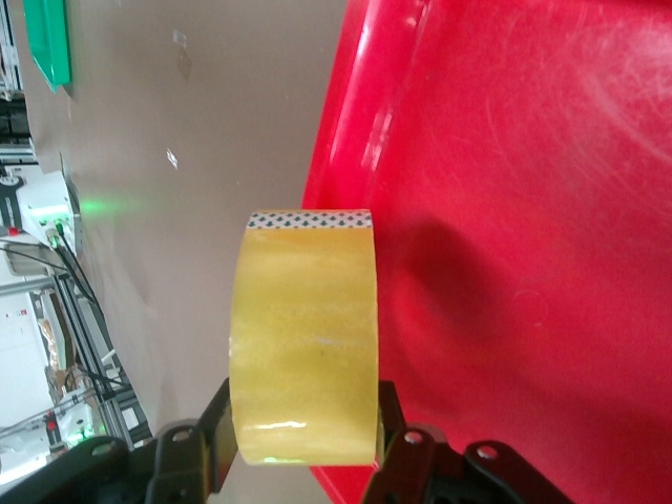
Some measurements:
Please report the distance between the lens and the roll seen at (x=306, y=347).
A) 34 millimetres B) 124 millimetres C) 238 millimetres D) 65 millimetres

B

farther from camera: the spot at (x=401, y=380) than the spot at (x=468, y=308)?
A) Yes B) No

A

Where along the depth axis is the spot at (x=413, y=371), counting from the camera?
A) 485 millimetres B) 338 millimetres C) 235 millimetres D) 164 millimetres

C

